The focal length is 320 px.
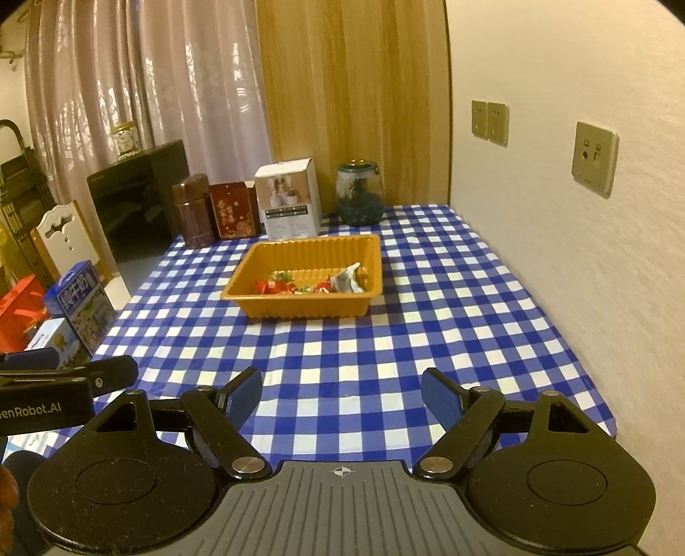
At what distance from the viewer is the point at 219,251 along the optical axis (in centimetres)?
80.0

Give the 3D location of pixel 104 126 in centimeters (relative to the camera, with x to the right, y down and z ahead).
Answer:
(-142.5, -101.7, 132.1)

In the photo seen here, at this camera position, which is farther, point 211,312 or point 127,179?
point 127,179

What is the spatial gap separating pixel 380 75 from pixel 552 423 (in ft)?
2.888

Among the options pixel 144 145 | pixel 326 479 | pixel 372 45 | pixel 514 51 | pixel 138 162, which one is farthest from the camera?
pixel 144 145

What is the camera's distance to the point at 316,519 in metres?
0.043

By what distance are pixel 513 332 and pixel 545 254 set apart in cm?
15.1

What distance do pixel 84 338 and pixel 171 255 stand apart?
0.471m

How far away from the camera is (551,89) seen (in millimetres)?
345

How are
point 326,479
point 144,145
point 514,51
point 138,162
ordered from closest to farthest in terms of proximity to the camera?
point 326,479, point 514,51, point 138,162, point 144,145

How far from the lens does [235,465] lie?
0.183 ft

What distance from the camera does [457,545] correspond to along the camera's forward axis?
3.6cm

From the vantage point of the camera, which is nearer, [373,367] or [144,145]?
[373,367]

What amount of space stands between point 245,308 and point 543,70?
25.97 inches

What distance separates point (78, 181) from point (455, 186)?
2.111 metres

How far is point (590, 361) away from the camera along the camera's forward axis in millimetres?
365

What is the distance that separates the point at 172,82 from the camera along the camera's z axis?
50.16 inches

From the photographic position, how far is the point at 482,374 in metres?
0.410

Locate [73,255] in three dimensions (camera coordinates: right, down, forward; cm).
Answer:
(-133.8, -19.9, 117.2)

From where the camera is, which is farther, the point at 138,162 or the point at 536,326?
the point at 138,162

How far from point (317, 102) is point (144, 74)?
1.324 metres

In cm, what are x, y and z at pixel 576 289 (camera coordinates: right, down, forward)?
(36.1, -1.0, 39.8)

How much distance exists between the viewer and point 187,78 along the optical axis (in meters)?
1.267
